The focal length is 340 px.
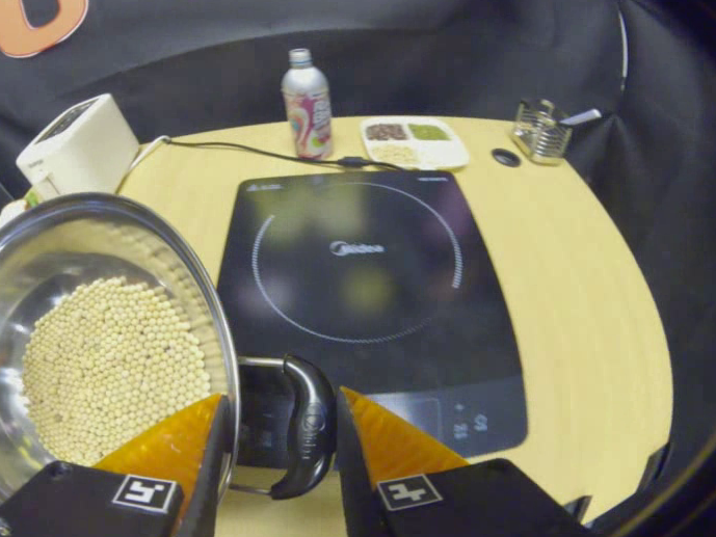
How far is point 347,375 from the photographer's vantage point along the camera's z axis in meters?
0.253

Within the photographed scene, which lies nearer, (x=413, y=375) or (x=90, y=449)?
(x=90, y=449)

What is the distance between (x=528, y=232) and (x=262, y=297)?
1.134ft

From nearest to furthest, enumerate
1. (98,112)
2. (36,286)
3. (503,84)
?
(36,286) < (98,112) < (503,84)

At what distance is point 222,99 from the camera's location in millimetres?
580

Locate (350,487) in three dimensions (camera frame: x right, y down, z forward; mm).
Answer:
(3, 73, 80)

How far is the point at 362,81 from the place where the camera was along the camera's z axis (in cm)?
60.3

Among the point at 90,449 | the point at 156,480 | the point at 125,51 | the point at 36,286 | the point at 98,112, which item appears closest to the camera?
the point at 156,480

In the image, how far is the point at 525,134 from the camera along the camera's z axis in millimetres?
501

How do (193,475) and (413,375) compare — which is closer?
(193,475)

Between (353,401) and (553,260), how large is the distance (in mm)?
358

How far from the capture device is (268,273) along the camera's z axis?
314 mm

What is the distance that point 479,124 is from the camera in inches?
23.06

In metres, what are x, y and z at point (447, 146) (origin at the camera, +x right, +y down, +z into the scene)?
(0.157, -0.221, 0.506)

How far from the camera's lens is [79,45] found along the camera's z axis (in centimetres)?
35.3

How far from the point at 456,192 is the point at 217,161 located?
1.252 feet

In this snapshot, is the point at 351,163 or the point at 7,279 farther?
the point at 351,163

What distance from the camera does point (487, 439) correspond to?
8.75 inches

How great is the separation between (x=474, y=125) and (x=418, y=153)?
0.202m

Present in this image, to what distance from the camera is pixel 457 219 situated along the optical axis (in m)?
0.366

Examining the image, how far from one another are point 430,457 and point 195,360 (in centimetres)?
15.7

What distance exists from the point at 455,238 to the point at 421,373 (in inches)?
6.59

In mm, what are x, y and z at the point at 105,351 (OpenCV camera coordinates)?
(-174, 69, 179)
